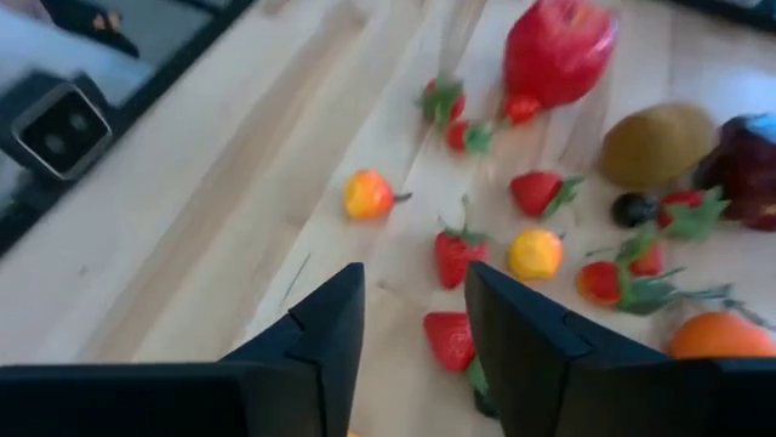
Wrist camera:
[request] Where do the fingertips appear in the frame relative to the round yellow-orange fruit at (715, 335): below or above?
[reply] Above
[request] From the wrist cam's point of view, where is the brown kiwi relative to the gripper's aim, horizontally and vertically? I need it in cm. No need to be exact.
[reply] Right: 17 cm, then up: 1 cm
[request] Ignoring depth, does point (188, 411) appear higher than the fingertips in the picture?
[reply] No
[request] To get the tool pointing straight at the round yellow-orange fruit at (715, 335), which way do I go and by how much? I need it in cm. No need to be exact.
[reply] Right: 17 cm, then down: 8 cm
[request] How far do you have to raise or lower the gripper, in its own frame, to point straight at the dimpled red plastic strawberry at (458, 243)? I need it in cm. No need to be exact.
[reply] Down: 4 cm
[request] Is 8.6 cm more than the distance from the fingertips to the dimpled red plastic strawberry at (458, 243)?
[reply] No
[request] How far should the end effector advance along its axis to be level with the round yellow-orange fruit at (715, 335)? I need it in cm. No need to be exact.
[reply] ~8 cm
